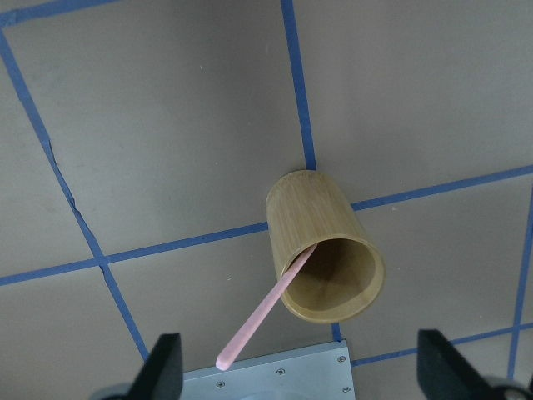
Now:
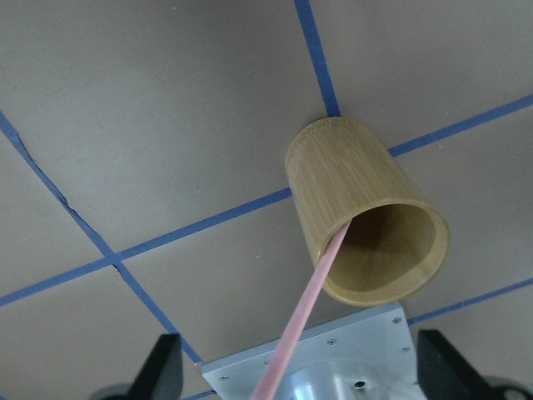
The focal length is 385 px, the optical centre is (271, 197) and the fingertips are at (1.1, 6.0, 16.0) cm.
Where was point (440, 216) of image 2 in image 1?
[379, 254]
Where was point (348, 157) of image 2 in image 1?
[317, 201]
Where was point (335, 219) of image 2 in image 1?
[299, 244]
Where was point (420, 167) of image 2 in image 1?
[374, 222]
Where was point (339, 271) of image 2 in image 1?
[297, 291]
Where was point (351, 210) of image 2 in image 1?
[313, 238]
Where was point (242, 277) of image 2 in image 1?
[212, 295]
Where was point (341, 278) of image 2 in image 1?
[298, 297]
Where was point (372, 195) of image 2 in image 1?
[330, 230]
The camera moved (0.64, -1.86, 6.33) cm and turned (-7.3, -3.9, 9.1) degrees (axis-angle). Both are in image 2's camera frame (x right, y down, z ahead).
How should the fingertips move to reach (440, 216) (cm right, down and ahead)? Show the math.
Same point in image 1: (379, 254)
Lens distortion: small
With the camera's turn undone = (379, 254) rotated by (7.3, 3.9, -9.1) degrees = (411, 185)
Shift in y = 185 - 216 = -31 px
Pixels from centre = 185 - 197 = -12 px
Depth = (focal length · move down - pixels from centre · move ahead) / shift = (385 · (-1.86) - (-12) · 6.33) / (-31) = (-716.1 - (-75.96)) / (-31) = -640.14 / (-31) = 20.6 cm
Right of the camera = (x - centre x) · depth / focal length = (440 - 271) · 20.6 / 385 = 9.0 cm
Down from the camera = (y - centre y) · depth / focal length = (216 - 197) · 20.6 / 385 = 1.0 cm
Offset = (right, down, depth) - fingertips = (9.0, 1.0, 20.6) - (1.1, 6.0, 16.0) = (7.9, -5.0, 4.6) cm
Would the fingertips close on that exact spot? no
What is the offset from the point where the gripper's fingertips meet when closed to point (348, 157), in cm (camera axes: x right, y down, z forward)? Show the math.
Same point in image 1: (317, 201)
Lens distortion: small
With the camera's turn undone = (317, 201) rotated by (7.3, 3.9, -9.1) degrees = (340, 142)
Shift in y = 142 - 157 = -15 px
Pixels from centre = 142 - 197 = -55 px
Depth = (focal length · move down - pixels from centre · move ahead) / shift = (385 · (-1.86) - (-55) · 6.33) / (-15) = (-716.1 - (-348.15)) / (-15) = -367.95 / (-15) = 24.5 cm
Right of the camera = (x - centre x) · depth / focal length = (348 - 271) · 24.5 / 385 = 4.9 cm
Down from the camera = (y - centre y) · depth / focal length = (157 - 197) · 24.5 / 385 = -2.5 cm
Offset = (right, down, depth) - fingertips = (4.9, -2.5, 24.5) - (1.1, 6.0, 16.0) = (3.8, -8.5, 8.5) cm
Would the fingertips close on that exact spot? no
